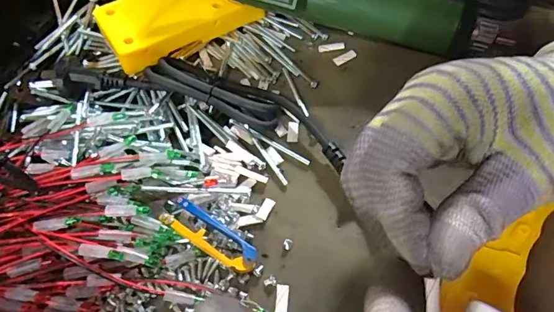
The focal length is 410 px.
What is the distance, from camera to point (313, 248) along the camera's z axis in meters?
0.261

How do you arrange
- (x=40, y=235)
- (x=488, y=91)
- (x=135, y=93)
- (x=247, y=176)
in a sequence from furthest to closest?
(x=135, y=93) → (x=247, y=176) → (x=40, y=235) → (x=488, y=91)

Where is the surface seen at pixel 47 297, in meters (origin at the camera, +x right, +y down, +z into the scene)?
(-0.133, 0.082, 0.240)

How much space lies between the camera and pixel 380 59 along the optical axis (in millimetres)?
335

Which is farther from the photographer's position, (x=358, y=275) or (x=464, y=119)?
(x=358, y=275)

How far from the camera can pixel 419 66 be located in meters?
0.330

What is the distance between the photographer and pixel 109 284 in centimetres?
24.4

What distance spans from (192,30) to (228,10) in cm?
3.3

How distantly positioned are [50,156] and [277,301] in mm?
186

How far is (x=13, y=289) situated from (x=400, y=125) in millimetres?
233

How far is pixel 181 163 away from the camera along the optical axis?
0.289m

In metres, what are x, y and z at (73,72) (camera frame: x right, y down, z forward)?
(-0.149, -0.061, 0.302)

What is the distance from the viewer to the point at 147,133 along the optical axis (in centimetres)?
30.1

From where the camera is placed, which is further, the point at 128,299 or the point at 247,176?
the point at 247,176

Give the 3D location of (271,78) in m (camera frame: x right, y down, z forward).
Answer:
(-0.005, -0.062, 0.332)

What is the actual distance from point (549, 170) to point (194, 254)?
0.199 m

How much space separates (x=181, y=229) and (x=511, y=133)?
189 mm

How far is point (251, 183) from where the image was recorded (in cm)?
28.7

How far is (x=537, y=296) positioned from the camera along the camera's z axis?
24.1 cm

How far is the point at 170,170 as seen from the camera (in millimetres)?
286

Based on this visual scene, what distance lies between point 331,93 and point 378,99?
36 millimetres

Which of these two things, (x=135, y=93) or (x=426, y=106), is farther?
(x=135, y=93)

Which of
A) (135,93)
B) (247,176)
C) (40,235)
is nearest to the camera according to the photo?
(40,235)
